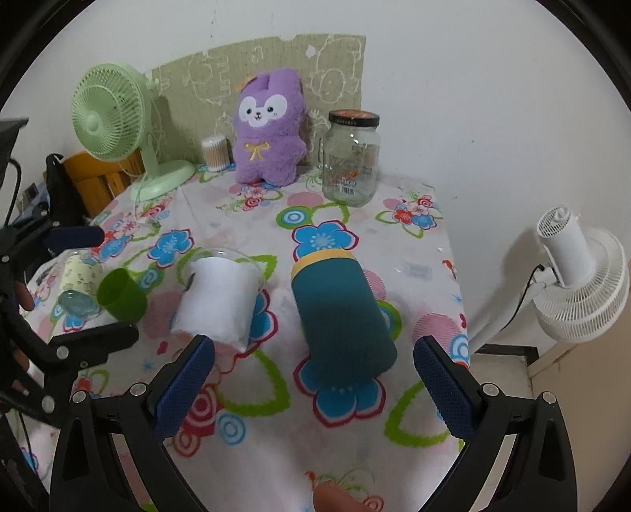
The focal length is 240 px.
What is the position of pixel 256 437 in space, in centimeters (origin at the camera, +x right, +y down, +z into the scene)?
(-4.6, 13.4, 15.5)

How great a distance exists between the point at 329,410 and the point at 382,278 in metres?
0.157

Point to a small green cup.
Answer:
(120, 294)

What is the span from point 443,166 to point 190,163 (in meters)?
0.569

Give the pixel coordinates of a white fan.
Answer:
[580, 275]

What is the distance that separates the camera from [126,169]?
1.712ft

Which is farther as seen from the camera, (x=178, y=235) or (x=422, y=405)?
(x=178, y=235)

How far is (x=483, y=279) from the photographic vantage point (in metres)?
0.583

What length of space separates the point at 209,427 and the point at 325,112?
1.657ft

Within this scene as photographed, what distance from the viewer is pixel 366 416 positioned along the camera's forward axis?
0.168 metres

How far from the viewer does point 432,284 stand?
26.3cm

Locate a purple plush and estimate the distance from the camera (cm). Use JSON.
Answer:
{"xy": [270, 130], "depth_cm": 35.2}

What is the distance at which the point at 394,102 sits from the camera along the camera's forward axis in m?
0.351

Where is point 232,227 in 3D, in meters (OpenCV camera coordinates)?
(-0.118, -0.060, 0.336)

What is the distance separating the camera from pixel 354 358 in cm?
16.0

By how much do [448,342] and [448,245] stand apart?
0.514 ft

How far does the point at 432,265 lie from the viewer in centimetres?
28.4

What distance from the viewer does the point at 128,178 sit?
0.587 meters

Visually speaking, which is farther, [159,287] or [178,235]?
[178,235]

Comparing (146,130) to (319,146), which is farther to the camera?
(319,146)
